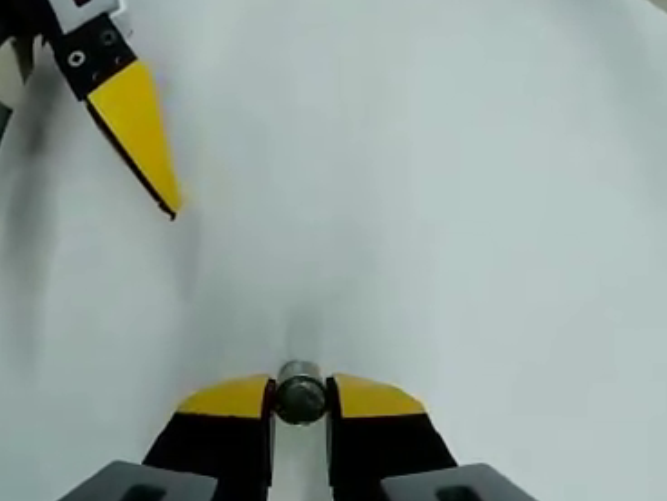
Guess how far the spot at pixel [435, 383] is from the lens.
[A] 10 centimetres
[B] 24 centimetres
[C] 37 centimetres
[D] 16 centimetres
[D] 16 centimetres
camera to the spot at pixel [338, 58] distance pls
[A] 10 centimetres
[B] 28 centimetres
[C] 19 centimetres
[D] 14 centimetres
[C] 19 centimetres
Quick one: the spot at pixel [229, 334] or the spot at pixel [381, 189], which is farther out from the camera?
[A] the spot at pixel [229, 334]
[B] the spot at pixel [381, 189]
[B] the spot at pixel [381, 189]
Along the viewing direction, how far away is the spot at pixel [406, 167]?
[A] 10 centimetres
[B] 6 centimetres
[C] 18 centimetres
[C] 18 centimetres
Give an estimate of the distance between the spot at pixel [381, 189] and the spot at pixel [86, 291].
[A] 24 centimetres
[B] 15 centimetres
[B] 15 centimetres
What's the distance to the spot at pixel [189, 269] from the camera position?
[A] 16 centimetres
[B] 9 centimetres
[A] 16 centimetres
